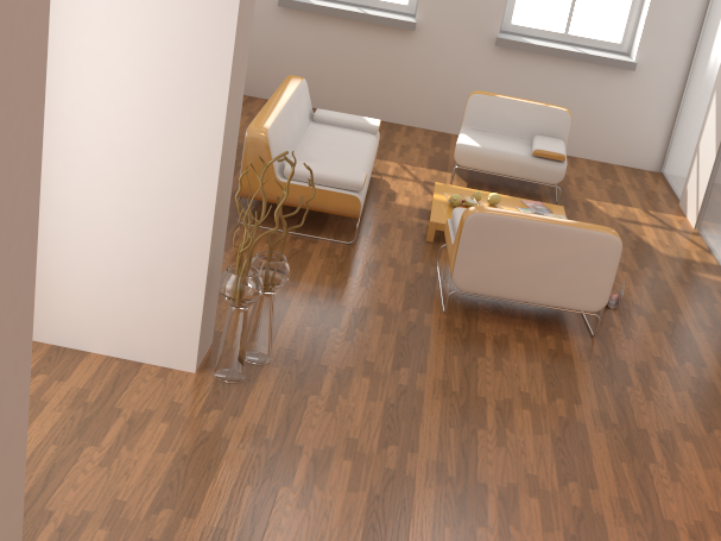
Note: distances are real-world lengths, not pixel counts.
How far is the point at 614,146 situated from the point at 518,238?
481 cm

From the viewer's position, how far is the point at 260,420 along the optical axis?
465cm

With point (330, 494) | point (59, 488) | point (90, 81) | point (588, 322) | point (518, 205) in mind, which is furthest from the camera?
point (518, 205)

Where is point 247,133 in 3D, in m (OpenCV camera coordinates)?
(-0.73, -0.88, 6.77)

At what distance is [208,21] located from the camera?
172 inches

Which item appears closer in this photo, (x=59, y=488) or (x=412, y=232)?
(x=59, y=488)

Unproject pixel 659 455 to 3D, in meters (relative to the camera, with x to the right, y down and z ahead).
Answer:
(1.41, 0.87, 4.96)

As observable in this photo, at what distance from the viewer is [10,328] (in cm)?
243

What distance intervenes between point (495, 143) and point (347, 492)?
5117 millimetres

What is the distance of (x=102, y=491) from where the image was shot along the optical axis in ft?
13.0

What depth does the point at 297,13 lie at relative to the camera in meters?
10.2

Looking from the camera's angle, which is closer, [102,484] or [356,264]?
[102,484]

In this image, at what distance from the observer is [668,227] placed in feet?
28.3

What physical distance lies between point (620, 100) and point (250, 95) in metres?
3.62

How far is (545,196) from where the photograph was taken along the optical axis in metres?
8.88

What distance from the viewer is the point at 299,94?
8.16 m

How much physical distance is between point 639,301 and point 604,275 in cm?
101

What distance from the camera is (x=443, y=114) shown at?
10412mm

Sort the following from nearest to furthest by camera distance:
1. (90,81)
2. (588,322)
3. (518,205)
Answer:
1. (90,81)
2. (588,322)
3. (518,205)

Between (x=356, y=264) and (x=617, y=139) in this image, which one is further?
(x=617, y=139)

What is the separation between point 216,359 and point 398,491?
1.16 metres

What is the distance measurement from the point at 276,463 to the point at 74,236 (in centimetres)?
142

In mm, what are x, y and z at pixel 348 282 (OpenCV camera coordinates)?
(-72, 72, 6347)
